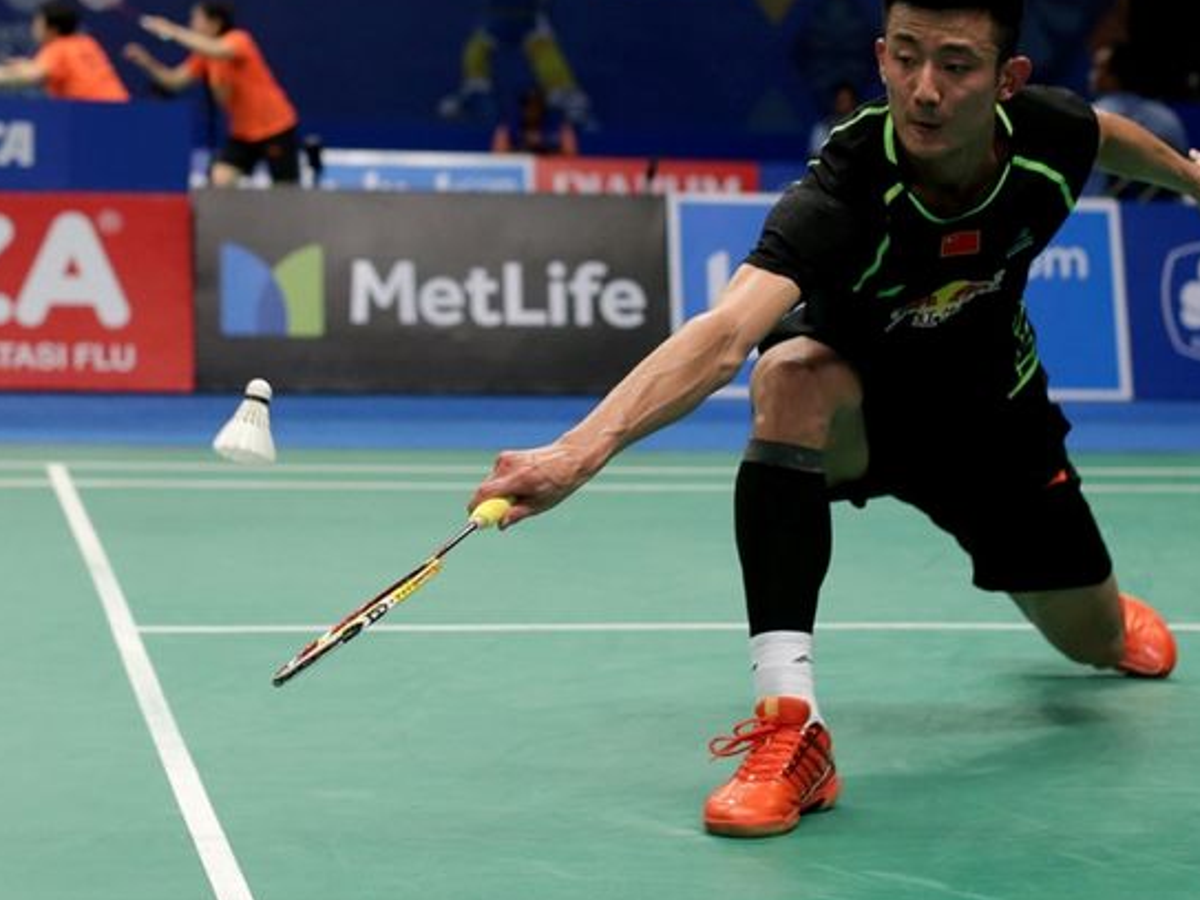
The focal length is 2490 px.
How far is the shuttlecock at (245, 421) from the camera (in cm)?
351.0
